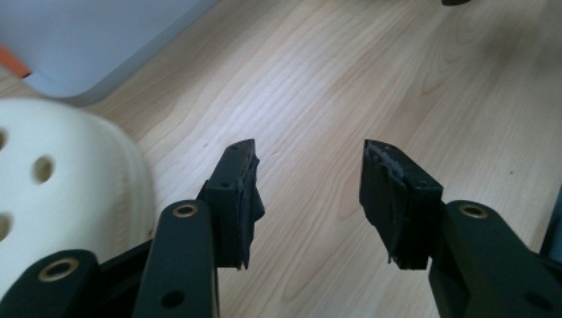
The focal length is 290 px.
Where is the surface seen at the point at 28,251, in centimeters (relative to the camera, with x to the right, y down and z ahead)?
(-8.3, 3.0, 9.4)

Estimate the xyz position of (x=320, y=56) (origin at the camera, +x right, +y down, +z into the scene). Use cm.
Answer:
(3.0, -8.0, 22.4)

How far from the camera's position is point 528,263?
55mm

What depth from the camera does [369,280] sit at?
17.3 centimetres

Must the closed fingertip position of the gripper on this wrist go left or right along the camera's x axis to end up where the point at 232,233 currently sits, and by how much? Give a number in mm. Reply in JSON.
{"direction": "left", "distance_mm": 23}

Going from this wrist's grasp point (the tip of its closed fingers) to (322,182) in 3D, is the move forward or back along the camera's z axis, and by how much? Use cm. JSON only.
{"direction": "forward", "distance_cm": 7.7}

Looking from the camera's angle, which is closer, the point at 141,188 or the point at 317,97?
the point at 141,188

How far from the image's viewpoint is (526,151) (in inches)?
9.05

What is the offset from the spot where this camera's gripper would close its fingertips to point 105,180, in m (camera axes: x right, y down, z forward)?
(-0.081, 0.007, 0.004)

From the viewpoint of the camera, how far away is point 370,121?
212mm

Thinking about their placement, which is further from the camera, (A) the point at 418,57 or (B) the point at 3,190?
(A) the point at 418,57

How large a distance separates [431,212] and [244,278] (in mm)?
117

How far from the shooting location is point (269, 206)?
0.581ft

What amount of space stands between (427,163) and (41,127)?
22.1cm

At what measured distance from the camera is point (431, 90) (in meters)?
0.233

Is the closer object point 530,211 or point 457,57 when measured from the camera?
point 530,211

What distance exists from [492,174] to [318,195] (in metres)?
0.140

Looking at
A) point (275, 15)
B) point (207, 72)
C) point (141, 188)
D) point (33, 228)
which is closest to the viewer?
point (33, 228)

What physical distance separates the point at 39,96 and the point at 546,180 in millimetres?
363

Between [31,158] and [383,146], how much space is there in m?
0.124

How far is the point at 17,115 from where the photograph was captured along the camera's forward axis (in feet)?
0.347

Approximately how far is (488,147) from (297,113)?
15.4 cm

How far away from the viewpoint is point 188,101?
19.1 cm

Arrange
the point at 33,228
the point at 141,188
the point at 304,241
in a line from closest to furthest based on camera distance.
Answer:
the point at 33,228, the point at 141,188, the point at 304,241

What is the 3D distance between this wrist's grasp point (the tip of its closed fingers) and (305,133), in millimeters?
90

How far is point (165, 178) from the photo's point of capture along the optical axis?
6.75 inches

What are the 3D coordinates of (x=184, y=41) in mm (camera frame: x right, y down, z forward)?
(-69, -85, 207)
